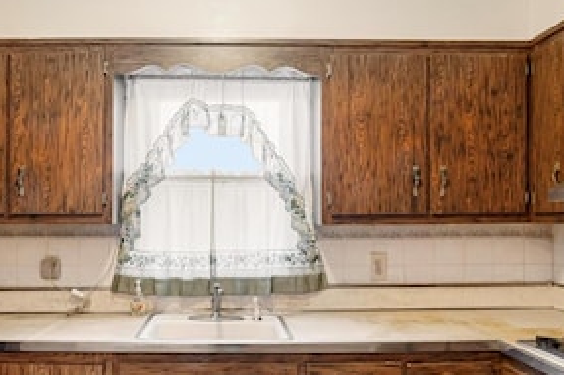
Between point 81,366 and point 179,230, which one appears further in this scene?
point 179,230

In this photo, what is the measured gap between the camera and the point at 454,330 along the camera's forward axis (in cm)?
251

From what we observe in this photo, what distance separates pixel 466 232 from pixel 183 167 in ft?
4.56

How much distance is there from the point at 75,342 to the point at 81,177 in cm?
76

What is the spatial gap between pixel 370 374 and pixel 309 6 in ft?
5.32

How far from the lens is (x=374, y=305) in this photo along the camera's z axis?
3001 mm

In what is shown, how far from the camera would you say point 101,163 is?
2.63 metres

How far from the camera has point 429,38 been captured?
2956 mm

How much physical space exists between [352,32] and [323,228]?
90 cm

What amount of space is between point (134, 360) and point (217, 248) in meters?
0.79

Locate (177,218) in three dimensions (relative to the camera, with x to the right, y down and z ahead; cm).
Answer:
(-49, 15, 287)

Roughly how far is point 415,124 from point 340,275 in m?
0.78

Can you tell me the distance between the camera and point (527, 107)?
2.91 meters

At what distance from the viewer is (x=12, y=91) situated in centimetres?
261

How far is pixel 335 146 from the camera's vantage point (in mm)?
2784

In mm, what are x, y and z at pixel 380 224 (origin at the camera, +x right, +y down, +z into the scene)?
(427, 172, 2857)

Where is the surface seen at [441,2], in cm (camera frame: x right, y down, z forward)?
(71, -83, 300)

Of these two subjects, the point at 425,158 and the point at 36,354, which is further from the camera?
the point at 425,158

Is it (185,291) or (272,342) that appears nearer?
(272,342)

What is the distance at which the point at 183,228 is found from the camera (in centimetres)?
287

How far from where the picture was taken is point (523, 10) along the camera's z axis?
3040mm
